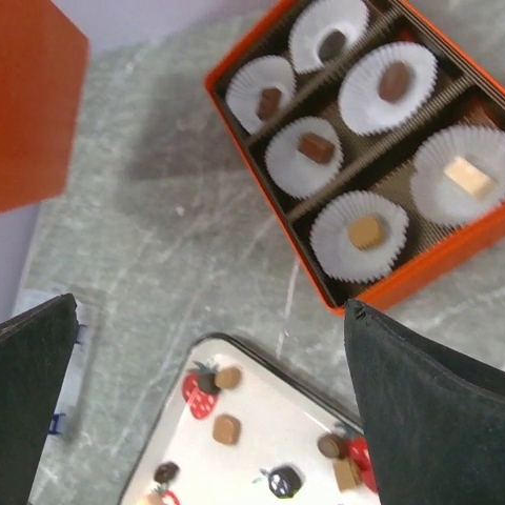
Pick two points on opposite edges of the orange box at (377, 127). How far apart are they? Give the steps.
Real size ≈ 20.3 cm
Edge pixels: (265, 196), (478, 66)
Size in pixels = √((478 - 265)² + (196 - 66)²) = 250 px
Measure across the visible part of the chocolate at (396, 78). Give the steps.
Real size ≈ 3.6 cm
Edge pixels: (386, 100), (404, 63)
Size in pixels = √((404 - 386)² + (100 - 63)²) = 41 px
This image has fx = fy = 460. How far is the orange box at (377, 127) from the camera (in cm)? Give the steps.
Distance = focal length · real size / size in pixels = 460 · 20.3 / 250 = 37.4 cm
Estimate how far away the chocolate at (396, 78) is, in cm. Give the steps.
Distance = focal length · real size / size in pixels = 460 · 3.6 / 41 = 40.4 cm
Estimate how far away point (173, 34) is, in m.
0.68
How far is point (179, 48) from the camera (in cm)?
65.9
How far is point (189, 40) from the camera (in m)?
0.65
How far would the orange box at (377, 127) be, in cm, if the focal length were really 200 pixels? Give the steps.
Distance = focal length · real size / size in pixels = 200 · 20.3 / 250 = 16.2 cm
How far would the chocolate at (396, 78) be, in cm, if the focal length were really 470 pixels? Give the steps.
Distance = focal length · real size / size in pixels = 470 · 3.6 / 41 = 41.3 cm
